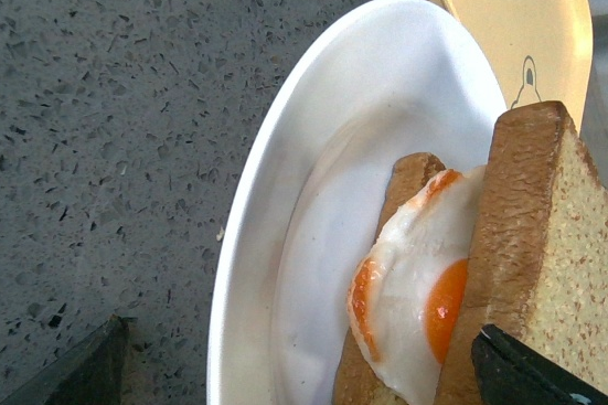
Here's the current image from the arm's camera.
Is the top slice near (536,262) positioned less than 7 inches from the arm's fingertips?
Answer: Yes
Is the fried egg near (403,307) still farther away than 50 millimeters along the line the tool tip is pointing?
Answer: No
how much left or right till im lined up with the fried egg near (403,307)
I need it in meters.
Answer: Right 0.038 meters
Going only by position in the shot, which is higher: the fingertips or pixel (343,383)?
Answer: The fingertips
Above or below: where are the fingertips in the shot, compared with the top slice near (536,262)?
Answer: Below
